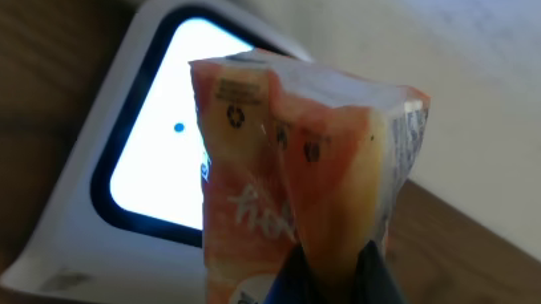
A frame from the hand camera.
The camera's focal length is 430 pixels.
1. Please report the distance between the lens and the point at (45,284). Answer in millimetres. Roughly is fine. Return JSON.
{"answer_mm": 174}
2. Next, the distance between the point at (154,232) and the point at (45,284). Answer in millimetres. Roughly is fine. Return JSON.
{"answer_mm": 46}
3. Report the depth value at the point at (173,24). Answer in millimetres. Roughly is fine. Return JSON.
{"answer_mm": 161}
4. please estimate depth for the point at (521,145)
Answer in millimetres. Roughly is fine. Return JSON.
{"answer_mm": 269}
5. At what distance from the camera does the point at (189,15) appear? Answer in millimetres. Roughly is fine. Return JSON.
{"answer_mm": 164}
6. Quick one: the point at (214,11) nearer the lens than the point at (302,246)? Return JSON.
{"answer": false}
7. depth from camera for the point at (154,232)
Answer in millimetres. Roughly is fine. Return JSON.
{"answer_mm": 164}
